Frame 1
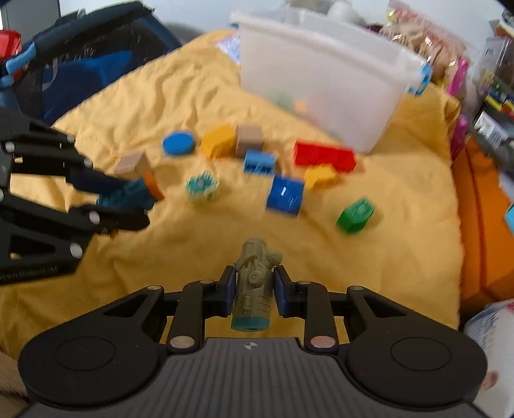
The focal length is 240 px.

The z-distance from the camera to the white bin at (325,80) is 25 centimetres.
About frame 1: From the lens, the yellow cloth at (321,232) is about 22 centimetres away.
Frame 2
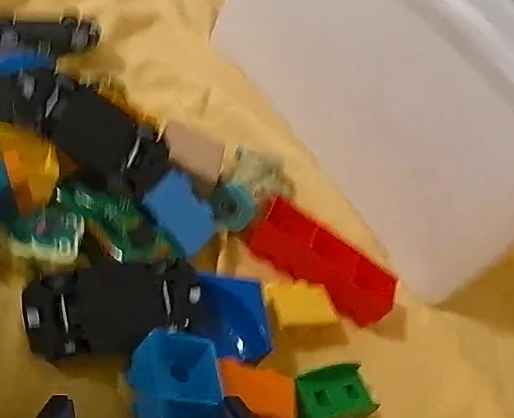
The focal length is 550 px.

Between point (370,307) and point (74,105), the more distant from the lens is point (370,307).
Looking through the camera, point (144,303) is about 18 centimetres away.
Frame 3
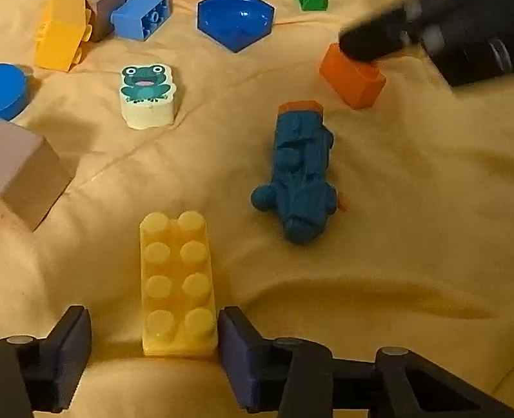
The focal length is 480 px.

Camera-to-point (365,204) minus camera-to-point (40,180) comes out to 4 centimetres.
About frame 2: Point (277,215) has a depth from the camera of 26 centimetres.
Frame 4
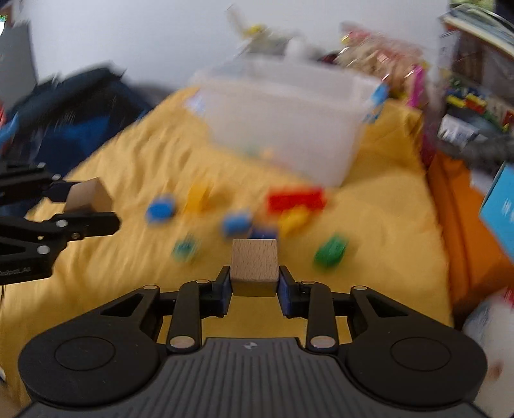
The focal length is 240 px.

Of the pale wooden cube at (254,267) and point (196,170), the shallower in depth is the pale wooden cube at (254,267).
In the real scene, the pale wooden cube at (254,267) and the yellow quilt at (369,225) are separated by 21 centimetres, point to point.
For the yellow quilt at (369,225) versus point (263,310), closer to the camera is point (263,310).
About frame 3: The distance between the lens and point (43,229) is 17 centimetres.
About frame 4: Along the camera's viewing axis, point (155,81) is 90 centimetres out.
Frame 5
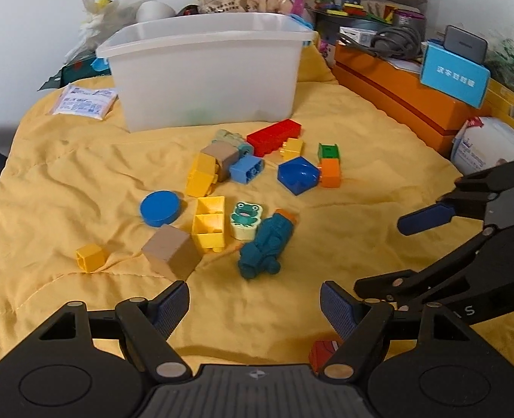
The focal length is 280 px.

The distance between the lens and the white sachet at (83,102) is 40 centimetres.
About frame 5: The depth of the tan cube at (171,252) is 19 centimetres.
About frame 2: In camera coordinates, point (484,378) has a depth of 28 centimetres.
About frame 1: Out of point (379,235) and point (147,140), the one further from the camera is point (147,140).
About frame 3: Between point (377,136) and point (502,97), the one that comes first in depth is point (377,136).
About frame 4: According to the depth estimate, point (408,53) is 38 centimetres from the camera.
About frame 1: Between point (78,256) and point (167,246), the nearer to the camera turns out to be point (78,256).
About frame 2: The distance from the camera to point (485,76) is 24 centimetres.
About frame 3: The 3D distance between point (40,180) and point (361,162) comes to 14 centimetres.
